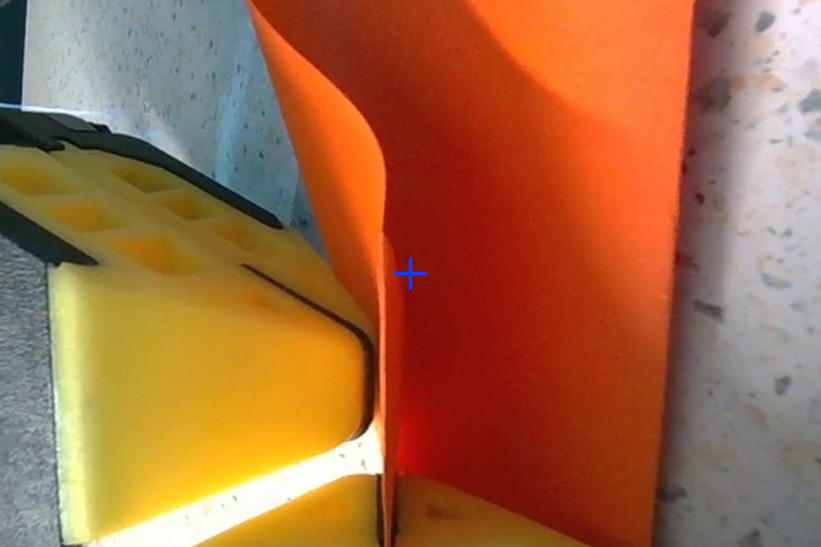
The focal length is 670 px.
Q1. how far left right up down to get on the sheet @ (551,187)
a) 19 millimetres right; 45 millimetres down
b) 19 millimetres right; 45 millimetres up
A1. b

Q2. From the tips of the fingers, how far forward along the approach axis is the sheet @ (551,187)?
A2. 7 millimetres

